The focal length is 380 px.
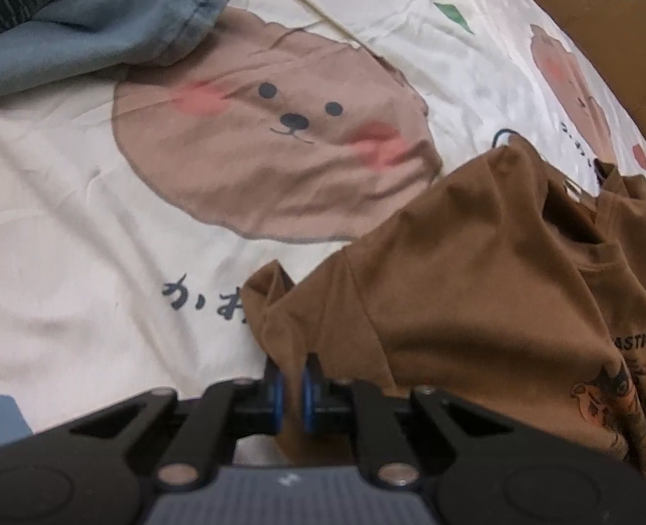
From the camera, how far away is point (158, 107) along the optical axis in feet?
0.583

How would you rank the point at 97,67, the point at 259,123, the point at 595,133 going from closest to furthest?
the point at 97,67 < the point at 259,123 < the point at 595,133

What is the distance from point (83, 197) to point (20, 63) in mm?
87

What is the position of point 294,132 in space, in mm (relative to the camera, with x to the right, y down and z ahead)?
(-16, -75, 206)

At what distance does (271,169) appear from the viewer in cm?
19.3

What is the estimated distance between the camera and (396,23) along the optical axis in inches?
10.75

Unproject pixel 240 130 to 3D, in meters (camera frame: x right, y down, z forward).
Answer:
(-0.044, -0.072, 0.193)

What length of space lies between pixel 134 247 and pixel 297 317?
79mm

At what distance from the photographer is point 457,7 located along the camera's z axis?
1.075 ft

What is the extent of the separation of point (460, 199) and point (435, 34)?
8.16 inches

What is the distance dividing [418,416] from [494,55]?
39.2 centimetres

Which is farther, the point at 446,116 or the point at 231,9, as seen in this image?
the point at 446,116

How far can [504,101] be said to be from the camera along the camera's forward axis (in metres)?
0.305

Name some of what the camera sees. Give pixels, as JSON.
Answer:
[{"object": "brown T-shirt", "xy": [485, 283]}]

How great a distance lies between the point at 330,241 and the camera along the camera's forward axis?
196mm

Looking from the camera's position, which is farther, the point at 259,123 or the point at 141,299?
the point at 259,123

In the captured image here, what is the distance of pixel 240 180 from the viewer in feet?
0.606

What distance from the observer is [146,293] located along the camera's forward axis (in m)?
0.150
